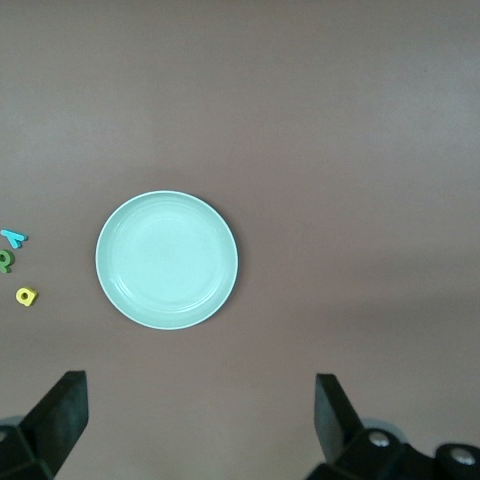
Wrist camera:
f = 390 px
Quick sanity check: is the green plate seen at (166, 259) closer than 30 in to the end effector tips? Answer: Yes
